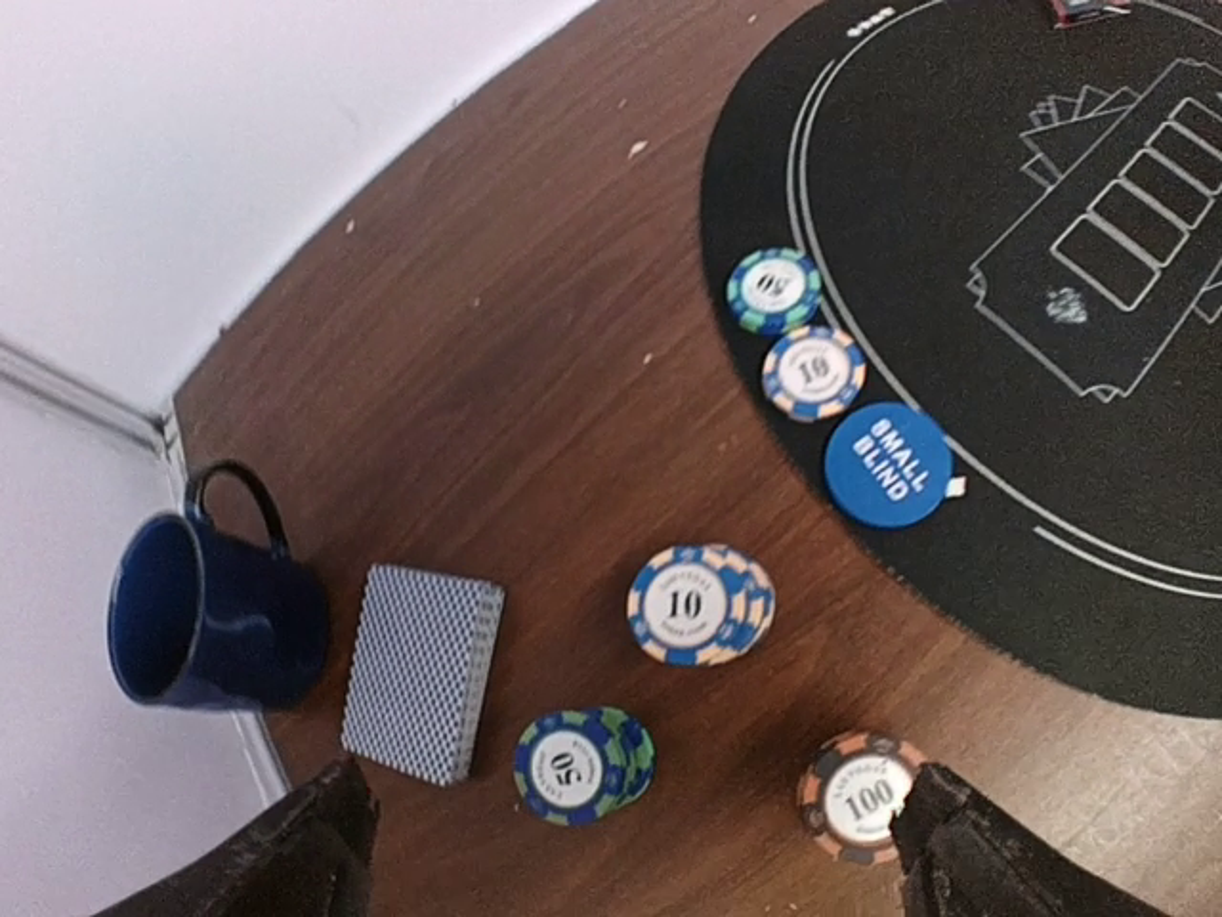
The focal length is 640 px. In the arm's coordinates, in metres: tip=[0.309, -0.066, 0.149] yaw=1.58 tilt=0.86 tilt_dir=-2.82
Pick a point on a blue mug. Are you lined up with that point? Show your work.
Blue mug: at (218, 619)
Going straight down, the gripper lands at: (764, 759)
Offset right in the picture ≈ -0.203 m
Offset up in the picture ≈ 0.043 m
Picture right, in the arm's axes = (cos(yaw), sin(yaw)) = (cos(1.58), sin(1.58)) = (-0.009, 1.000)
Picture up, in the arm's axes = (-sin(yaw), cos(yaw)) = (-1.000, -0.009)
Move = offset right * picture right + offset up * picture up = -0.203 * (-0.009, 1.000) + 0.043 * (-1.000, -0.009) = (-0.041, -0.203) m
Goal = tip + move = (0.309, -0.066) + (-0.041, -0.203) = (0.268, -0.269) m
Length of the move = sqrt((-0.041)^2 + (-0.203)^2) = 0.207 m
Lined up (within 0.02 m)? 0.207 >= 0.02, so no
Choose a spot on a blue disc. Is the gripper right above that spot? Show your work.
Blue disc: at (888, 467)
Going straight down, the gripper lands at: (764, 759)
Offset right in the picture ≈ 0.054 m
Offset up in the picture ≈ 0.103 m
Picture right, in the arm's axes = (cos(yaw), sin(yaw)) = (cos(1.58), sin(1.58)) = (-0.009, 1.000)
Picture up, in the arm's axes = (-sin(yaw), cos(yaw)) = (-1.000, -0.009)
Move = offset right * picture right + offset up * picture up = 0.054 * (-0.009, 1.000) + 0.103 * (-1.000, -0.009) = (-0.103, 0.053) m
Goal = tip + move = (0.309, -0.066) + (-0.103, 0.053) = (0.206, -0.013) m
Length of the move = sqrt((-0.103)^2 + 0.053^2) = 0.116 m
Lined up (within 0.02 m)? 0.116 >= 0.02, so no
